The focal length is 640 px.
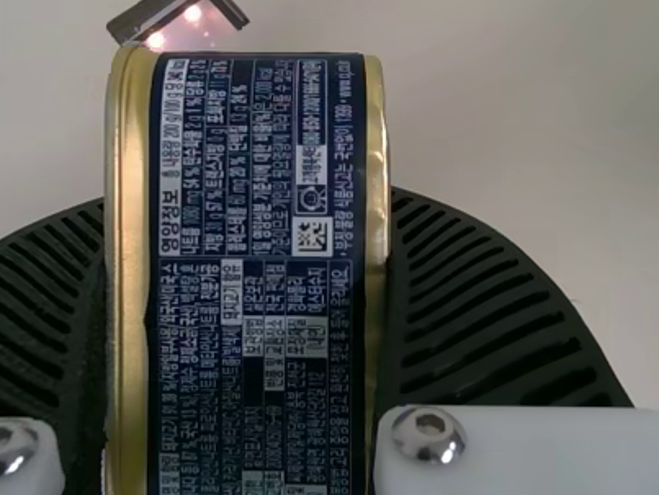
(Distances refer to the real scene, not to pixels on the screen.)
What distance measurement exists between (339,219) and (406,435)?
0.04 m

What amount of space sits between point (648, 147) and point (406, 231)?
0.772 feet

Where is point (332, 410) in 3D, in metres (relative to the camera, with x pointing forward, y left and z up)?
(0.107, 0.000, -0.026)

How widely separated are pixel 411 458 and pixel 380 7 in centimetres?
29.7

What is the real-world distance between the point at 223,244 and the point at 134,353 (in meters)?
0.02

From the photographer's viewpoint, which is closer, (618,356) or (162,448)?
(162,448)

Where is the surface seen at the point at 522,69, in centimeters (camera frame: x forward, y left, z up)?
(31.5, -9.6, 8.9)

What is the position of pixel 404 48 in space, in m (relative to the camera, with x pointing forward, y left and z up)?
(0.319, -0.038, 0.101)

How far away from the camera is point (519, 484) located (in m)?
0.07

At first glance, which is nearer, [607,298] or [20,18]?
[607,298]

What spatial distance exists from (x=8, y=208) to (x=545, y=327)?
10.99 inches

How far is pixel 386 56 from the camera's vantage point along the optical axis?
12.53 inches

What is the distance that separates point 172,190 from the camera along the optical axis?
4.10 inches

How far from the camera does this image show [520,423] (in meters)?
0.07

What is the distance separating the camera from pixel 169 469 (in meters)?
0.11

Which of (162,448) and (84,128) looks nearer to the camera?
(162,448)

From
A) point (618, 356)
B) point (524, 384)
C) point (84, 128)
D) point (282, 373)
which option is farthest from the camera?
point (84, 128)

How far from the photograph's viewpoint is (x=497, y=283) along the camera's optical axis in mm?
103

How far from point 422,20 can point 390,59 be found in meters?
0.03

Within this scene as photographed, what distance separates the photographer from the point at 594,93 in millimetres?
312

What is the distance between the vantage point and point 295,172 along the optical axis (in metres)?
0.11

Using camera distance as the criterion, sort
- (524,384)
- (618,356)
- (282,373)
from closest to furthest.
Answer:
(524,384) < (282,373) < (618,356)

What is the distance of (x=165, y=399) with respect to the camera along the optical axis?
0.10m
